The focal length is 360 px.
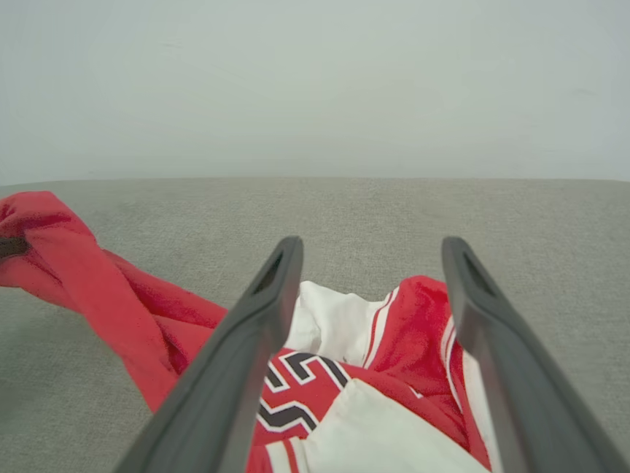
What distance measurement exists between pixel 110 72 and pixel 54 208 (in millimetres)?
489

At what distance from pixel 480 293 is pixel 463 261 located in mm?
12

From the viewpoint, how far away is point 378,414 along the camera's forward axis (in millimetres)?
194

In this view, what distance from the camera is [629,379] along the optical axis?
0.669 feet

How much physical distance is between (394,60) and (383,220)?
29.4cm

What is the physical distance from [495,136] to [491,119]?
31 millimetres

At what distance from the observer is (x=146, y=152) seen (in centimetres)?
72.2

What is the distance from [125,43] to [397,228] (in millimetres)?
554

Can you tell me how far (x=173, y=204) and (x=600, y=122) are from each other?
0.637m

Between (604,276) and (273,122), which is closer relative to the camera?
(604,276)

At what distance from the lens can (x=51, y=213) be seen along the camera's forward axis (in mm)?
263

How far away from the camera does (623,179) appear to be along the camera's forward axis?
1.749ft

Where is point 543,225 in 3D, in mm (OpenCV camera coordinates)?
(231, -11, 332)

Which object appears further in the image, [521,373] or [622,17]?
[622,17]

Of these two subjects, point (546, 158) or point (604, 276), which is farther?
point (546, 158)

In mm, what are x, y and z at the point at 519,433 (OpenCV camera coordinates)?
(35, 34, 57)

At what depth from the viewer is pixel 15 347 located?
0.307m

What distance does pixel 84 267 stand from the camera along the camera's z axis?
9.71 inches

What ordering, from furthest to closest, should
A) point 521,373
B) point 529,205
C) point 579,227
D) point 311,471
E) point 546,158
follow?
point 546,158, point 529,205, point 579,227, point 311,471, point 521,373

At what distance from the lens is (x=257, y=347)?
0.079 meters

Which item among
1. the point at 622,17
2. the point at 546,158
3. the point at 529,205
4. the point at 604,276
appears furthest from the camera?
the point at 546,158

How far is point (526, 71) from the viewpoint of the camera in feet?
1.582

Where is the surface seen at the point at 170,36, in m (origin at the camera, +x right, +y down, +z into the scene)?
(-0.225, -0.315, 0.580)
